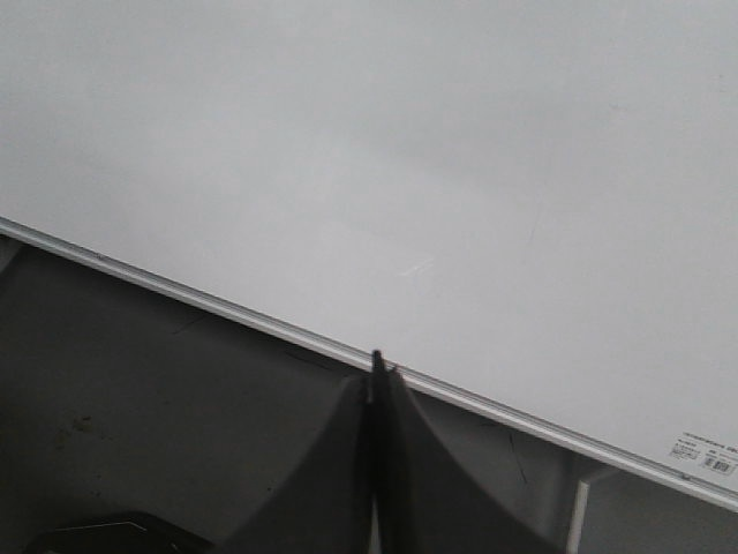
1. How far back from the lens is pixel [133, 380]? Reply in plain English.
47.5in, roughly.
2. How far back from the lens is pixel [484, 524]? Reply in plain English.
2.6in, roughly.
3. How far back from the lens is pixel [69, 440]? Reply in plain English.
45.1in, roughly.
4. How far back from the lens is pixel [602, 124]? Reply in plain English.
13.5in, roughly.
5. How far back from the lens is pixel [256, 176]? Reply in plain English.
17.3in, roughly.
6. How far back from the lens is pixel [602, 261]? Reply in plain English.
15.1in, roughly.
